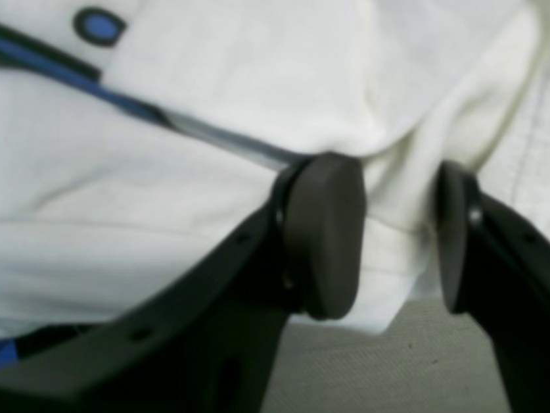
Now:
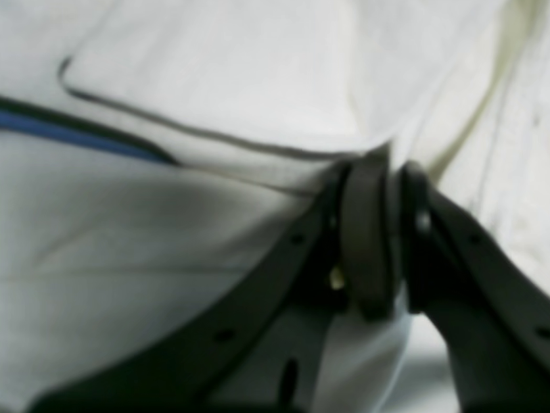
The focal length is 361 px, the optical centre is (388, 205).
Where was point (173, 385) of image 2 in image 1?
on the gripper
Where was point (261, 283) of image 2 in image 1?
on the gripper
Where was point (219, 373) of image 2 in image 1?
on the gripper
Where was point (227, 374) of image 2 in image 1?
on the gripper
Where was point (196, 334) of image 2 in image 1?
on the gripper
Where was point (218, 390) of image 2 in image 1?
on the gripper
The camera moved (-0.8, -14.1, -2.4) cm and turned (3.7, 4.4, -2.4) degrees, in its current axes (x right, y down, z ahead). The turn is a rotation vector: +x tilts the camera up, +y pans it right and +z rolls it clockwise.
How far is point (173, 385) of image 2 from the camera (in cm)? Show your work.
In image 1: it moves with the camera, so can't triangulate
Depth ≈ 4.8 cm
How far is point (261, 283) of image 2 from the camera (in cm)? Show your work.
In image 1: it moves with the camera, so can't triangulate
Depth ≈ 7.0 cm
